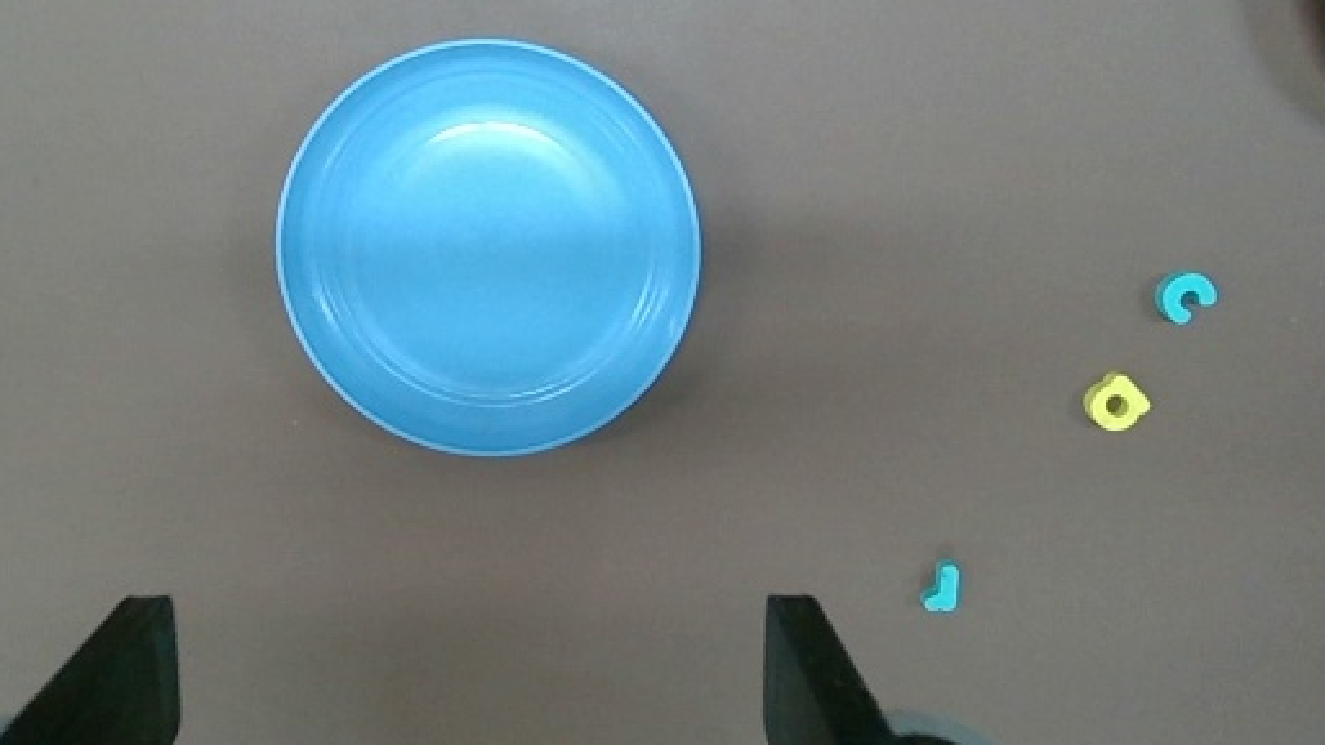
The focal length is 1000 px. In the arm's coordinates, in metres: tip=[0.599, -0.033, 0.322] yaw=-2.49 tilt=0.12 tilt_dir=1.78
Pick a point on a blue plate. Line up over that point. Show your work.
Blue plate: at (491, 251)
Where the gripper would land: (549, 238)
Error right in the picture: about -0.028 m
Error up in the picture: about -0.006 m
Picture right, in the arm's axes = (cos(yaw), sin(yaw)) = (cos(-2.49), sin(-2.49)) = (-0.795, -0.606)
Picture up, in the arm's axes = (-sin(yaw), cos(yaw)) = (0.606, -0.795)
Move = error right * picture right + error up * picture up = -0.028 * (-0.795, -0.606) + (-0.006) * (0.606, -0.795) = (0.019, 0.022) m
Target = tip + move = (0.599, -0.033) + (0.019, 0.022) = (0.618, -0.011) m
Distance to move = sqrt(0.019^2 + 0.022^2) = 0.029 m
Lined up before moving (within 0.02 m)? 0.029 >= 0.02, so no
